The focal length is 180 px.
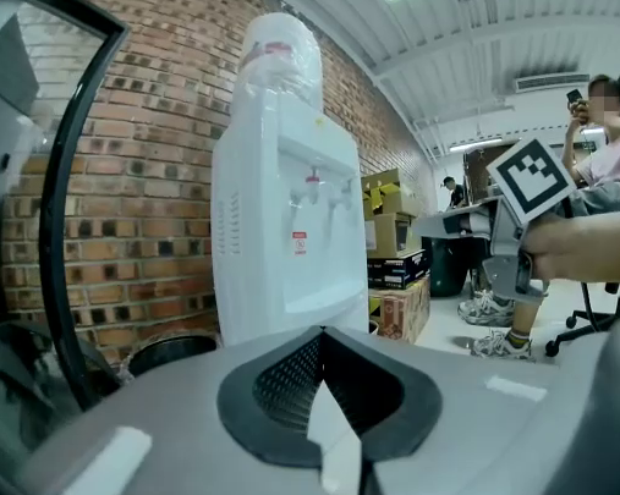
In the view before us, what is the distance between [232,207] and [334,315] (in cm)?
28.6

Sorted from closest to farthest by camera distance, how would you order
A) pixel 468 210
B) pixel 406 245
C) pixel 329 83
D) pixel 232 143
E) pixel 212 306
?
pixel 468 210 → pixel 232 143 → pixel 212 306 → pixel 406 245 → pixel 329 83

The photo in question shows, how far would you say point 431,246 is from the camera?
133.5cm

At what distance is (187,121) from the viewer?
50.0 cm

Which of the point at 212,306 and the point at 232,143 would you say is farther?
the point at 212,306

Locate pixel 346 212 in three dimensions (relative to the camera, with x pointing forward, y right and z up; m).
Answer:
(0.438, 0.089, 0.087)

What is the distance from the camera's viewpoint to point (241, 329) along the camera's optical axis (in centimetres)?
35.2

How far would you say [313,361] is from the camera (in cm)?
9.0

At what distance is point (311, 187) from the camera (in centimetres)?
30.6

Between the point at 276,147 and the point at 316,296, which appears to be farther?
the point at 316,296

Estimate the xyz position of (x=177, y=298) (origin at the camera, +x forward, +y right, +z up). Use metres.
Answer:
(0.505, -0.412, -0.164)

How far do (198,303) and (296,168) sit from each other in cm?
52.5

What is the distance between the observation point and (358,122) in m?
1.361

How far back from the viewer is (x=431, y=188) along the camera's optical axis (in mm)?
3749

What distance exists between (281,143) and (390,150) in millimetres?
2112

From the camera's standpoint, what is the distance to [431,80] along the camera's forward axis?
1937 millimetres

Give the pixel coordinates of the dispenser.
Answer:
(284,229)

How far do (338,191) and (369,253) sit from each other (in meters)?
0.643
